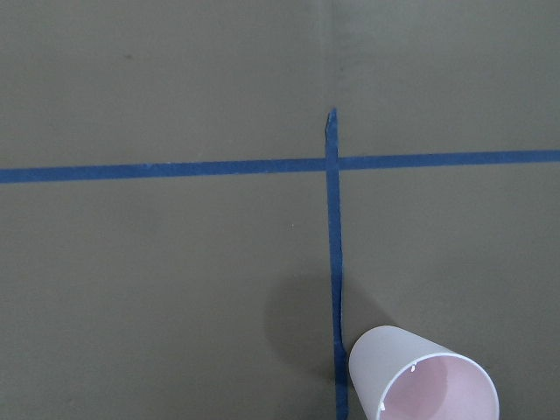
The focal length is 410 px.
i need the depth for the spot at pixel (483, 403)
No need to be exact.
Around 25 centimetres.
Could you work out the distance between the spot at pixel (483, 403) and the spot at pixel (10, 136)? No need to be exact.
roughly 35 centimetres
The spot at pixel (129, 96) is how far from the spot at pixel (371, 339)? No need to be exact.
It comes to 24 centimetres.
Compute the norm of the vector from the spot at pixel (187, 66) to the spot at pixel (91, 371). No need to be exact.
Approximately 23 centimetres.
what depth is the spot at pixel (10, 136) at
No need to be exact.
27 centimetres.
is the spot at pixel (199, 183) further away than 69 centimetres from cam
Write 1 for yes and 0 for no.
0
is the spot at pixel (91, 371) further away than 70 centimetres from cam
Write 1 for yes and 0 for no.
0
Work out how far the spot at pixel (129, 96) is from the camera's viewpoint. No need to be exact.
Its depth is about 28 centimetres.
